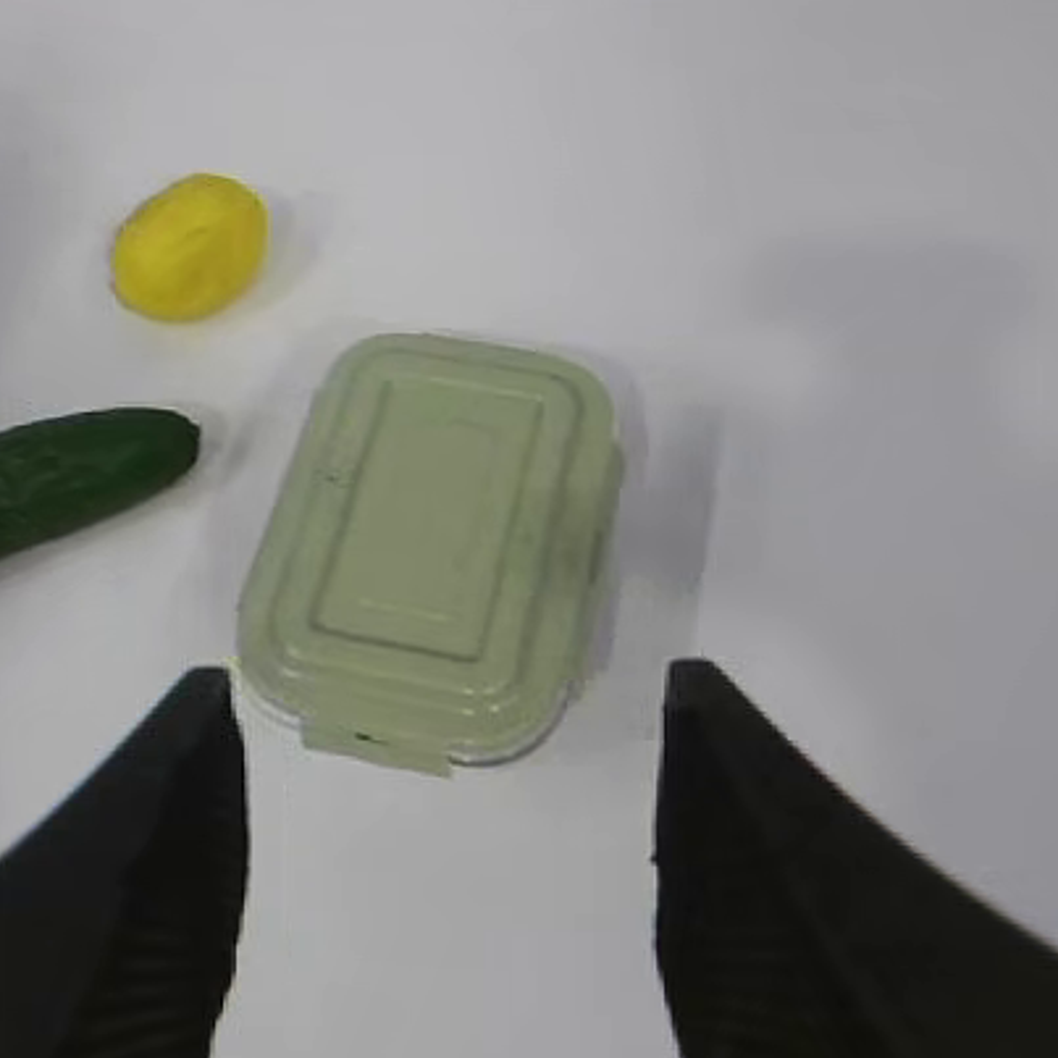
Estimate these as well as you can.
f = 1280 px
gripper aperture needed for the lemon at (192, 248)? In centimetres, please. around 5.9 cm
